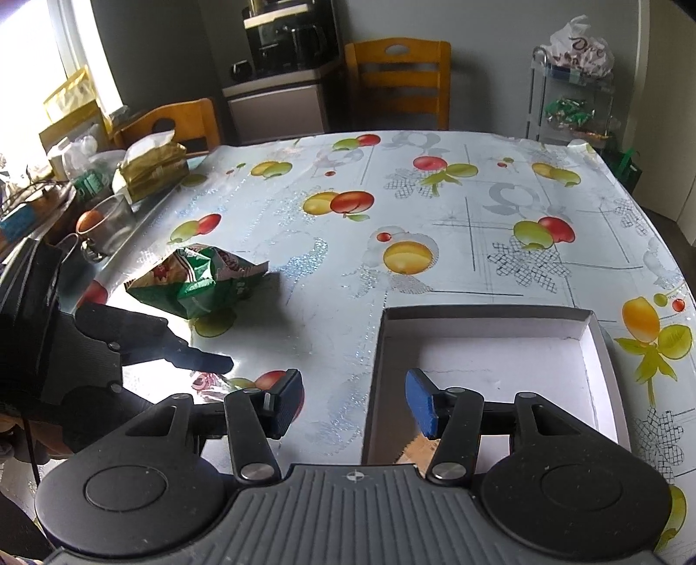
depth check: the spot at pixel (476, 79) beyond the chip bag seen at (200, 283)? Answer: Yes
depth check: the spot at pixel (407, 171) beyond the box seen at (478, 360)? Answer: Yes
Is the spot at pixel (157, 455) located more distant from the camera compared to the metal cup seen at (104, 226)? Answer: No
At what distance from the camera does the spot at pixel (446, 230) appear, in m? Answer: Roughly 0.380 m from the viewpoint.
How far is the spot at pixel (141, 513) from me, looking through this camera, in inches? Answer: I'd say 1.4 in.
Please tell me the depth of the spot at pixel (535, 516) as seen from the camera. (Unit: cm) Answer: 3.9 cm.
